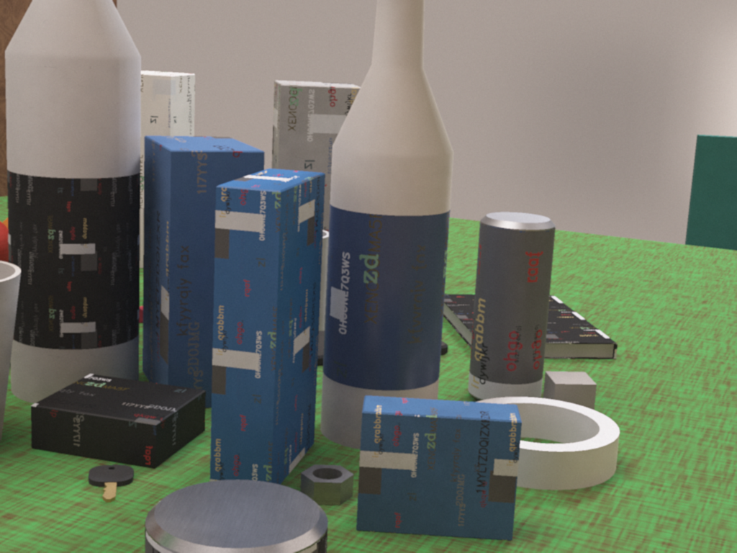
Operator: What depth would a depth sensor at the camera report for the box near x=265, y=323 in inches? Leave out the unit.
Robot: 24.3
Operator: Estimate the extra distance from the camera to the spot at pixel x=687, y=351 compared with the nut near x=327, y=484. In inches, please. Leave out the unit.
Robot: 14.2
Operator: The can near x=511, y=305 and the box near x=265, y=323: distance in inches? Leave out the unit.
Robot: 9.2
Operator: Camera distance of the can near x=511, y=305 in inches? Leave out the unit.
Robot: 31.1
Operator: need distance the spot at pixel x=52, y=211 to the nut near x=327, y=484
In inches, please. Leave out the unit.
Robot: 10.5
